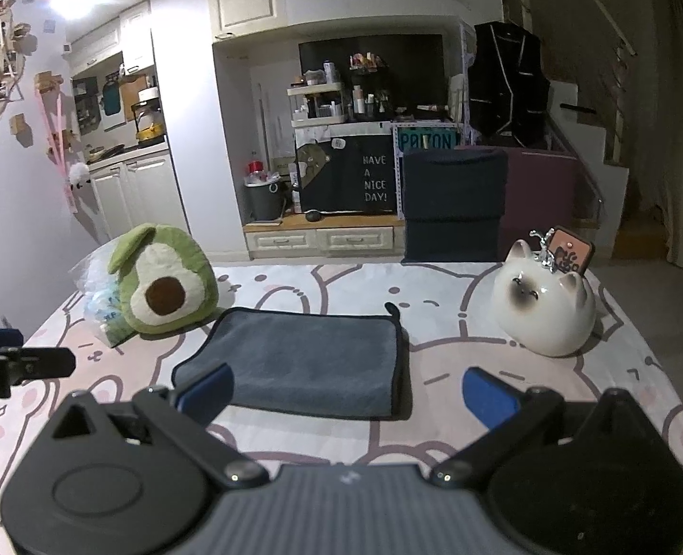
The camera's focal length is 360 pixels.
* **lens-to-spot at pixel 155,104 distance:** 2.09 metres
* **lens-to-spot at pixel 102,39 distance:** 1.71 metres
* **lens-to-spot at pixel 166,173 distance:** 2.17 metres
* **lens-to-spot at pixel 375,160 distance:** 2.05 metres
